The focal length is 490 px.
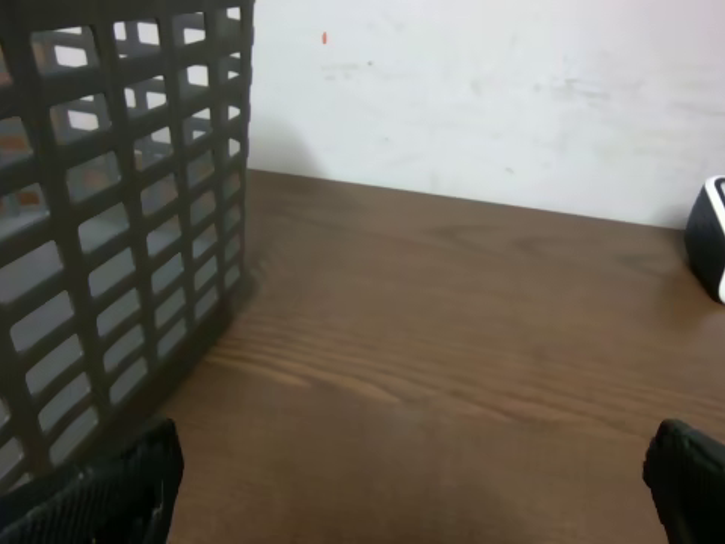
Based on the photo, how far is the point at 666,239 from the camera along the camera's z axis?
1.742ft

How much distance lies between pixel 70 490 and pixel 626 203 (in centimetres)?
61.1

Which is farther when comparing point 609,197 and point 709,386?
point 609,197

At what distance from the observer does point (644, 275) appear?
0.46 meters

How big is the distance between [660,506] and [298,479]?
0.22 m

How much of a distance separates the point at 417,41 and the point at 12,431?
494mm

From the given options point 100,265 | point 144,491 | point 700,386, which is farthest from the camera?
point 700,386

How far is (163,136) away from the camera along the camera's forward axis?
0.25m

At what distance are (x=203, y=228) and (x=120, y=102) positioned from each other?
9.7 cm

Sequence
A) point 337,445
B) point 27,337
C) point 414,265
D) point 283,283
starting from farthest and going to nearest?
point 414,265 > point 283,283 > point 337,445 > point 27,337

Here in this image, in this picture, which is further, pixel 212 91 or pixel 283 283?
pixel 283 283

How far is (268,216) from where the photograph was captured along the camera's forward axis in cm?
53.3

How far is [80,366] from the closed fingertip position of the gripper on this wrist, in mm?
182

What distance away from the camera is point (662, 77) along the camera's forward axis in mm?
483

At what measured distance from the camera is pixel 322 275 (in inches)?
17.41

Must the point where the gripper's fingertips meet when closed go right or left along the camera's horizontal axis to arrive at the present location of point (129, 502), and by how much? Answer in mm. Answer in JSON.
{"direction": "left", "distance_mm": 48}

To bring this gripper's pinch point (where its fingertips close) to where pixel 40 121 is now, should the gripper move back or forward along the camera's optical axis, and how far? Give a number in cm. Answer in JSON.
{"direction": "forward", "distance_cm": 7.4}

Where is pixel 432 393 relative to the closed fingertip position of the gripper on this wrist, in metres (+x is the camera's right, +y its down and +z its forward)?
(0.039, 0.047, 0.230)

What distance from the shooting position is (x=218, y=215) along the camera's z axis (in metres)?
0.30

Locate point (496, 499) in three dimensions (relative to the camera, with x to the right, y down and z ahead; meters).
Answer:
(0.073, 0.124, 0.260)

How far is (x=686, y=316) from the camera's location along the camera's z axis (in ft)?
1.33

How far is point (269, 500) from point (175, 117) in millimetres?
197

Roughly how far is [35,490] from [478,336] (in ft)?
1.10

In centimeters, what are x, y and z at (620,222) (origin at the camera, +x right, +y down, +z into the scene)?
(31.0, -5.9, 56.0)

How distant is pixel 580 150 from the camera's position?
0.54m

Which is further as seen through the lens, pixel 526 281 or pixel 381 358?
pixel 526 281

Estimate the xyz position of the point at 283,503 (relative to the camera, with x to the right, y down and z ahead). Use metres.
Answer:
(-0.041, 0.121, 0.259)
